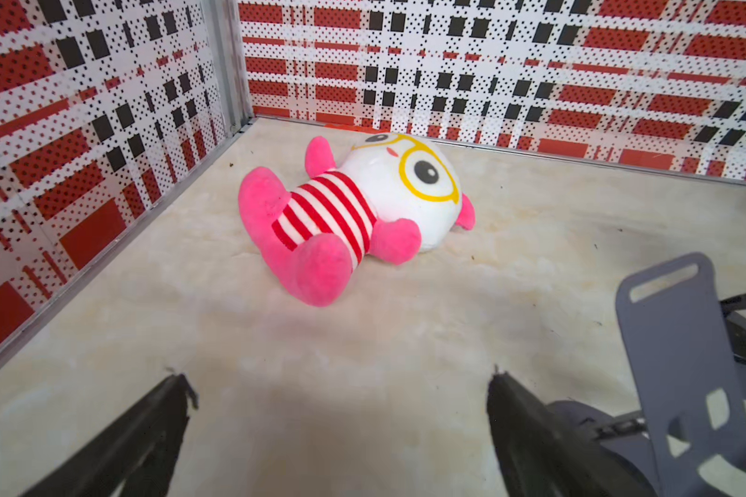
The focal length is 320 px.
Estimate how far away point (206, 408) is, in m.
0.19
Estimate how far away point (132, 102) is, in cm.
35.7
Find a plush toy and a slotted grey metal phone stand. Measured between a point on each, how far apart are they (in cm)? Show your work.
Plush toy: at (382, 204), depth ≈ 25.0 cm
Slotted grey metal phone stand: at (671, 325), depth ≈ 12.6 cm
Offset across the image ≈ 11.0 cm
Depth offset = 25.0 - 12.6 = 12.4 cm
Distance = √(offset across the image² + depth offset²) = √(11.0² + 12.4²) = 16.6 cm
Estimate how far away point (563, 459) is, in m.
0.06
